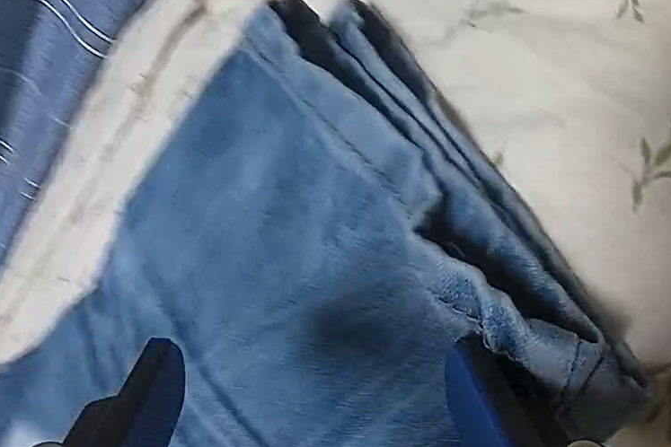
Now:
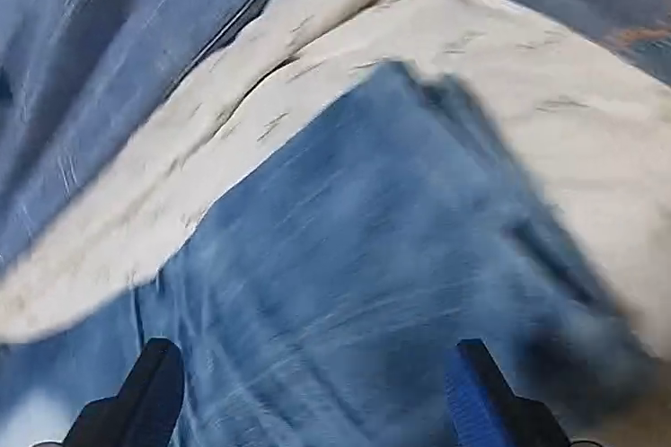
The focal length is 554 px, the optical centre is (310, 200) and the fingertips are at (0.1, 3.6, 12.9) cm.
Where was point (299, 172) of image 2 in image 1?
[198, 154]
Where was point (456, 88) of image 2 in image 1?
[362, 15]
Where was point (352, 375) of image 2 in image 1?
[266, 402]
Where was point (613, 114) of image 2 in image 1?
[558, 17]
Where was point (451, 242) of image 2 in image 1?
[366, 226]
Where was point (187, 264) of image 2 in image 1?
[112, 272]
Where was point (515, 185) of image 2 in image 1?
[438, 140]
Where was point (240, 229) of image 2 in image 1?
[147, 230]
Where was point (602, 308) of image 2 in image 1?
[568, 313]
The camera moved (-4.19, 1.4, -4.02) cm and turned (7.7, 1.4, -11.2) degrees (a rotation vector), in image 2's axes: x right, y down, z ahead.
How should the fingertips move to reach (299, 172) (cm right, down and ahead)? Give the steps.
In image 1: (198, 154)
Lens distortion: small
Corrected for the turn = (198, 154) rotated by (-7.7, -1.4, 11.2) degrees = (188, 206)
Shift in x = 188 − 299 = -111 px
Pixels from centre = 188 − 310 = -122 px
Depth = (focal length × move right − pixels from centre × move ahead) / shift = (554 × (-4.19) − (-122) × (-4.02)) / (-111) = (-2321.26 − 490.44) / (-111) = -2811.7 / (-111) = 25.3 cm
Right of the camera = (x − centre x) × depth / focal length = (299 − 310) × 25.3 / 554 = -0.5 cm
Down from the camera = (y − centre y) × depth / focal length = (172 − 200) × 25.3 / 554 = -1.3 cm
From the fingertips = (right, down, depth) − fingertips = (-0.5, -1.3, 25.3) − (0.1, 3.6, 12.9) = (-0.6, -4.9, 12.4) cm
Would the fingertips close on that exact spot? no
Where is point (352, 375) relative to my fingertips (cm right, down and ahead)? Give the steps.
In image 1: (266, 402)
Lens distortion: small
Corrected for the turn = (266, 402) rotated by (-7.7, -1.4, 11.2) degrees = (201, 477)
Shift in x = 201 − 352 = -151 px
Pixels from centre = 201 − 310 = -109 px
Depth = (focal length × move right − pixels from centre × move ahead) / shift = (554 × (-4.19) − (-109) × (-4.02)) / (-151) = (-2321.26 − 438.18) / (-151) = -2759.44 / (-151) = 18.3 cm
Right of the camera ≈ 1.4 cm
Down from the camera ≈ 6.0 cm
From the fingertips = (right, down, depth) − fingertips = (1.4, 6.0, 18.3) − (0.1, 3.6, 12.9) = (1.3, 2.4, 5.4) cm
Would the fingertips close on that exact spot? no
